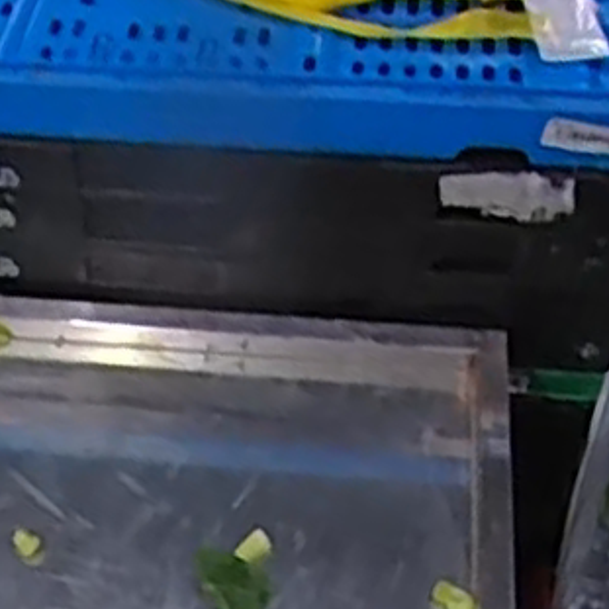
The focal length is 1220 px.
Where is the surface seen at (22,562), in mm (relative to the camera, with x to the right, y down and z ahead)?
(-155, 142, 661)

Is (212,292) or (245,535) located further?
(212,292)

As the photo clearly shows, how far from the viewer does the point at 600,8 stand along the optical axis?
27.57 inches

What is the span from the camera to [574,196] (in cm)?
67.3

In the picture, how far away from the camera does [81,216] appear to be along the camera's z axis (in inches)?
28.31

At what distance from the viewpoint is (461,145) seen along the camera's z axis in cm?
66.0

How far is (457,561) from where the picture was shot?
663 mm

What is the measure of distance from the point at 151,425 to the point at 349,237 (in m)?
0.230

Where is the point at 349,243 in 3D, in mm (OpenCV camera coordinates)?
(26, -35, 711)

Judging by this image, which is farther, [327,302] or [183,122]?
[327,302]

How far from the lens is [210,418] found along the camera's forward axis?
2.699ft

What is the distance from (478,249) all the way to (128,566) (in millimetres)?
267

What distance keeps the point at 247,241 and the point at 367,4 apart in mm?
151

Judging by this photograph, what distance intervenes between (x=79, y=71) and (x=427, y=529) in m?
0.315

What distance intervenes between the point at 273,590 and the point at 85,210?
0.245 m

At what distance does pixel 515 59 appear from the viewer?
0.668 metres

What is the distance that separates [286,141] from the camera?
2.191 feet

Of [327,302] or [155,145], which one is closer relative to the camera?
[155,145]

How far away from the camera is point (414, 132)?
65.6cm

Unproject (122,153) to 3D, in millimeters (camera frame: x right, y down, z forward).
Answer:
(-102, -84, 682)

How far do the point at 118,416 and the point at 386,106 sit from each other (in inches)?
12.68
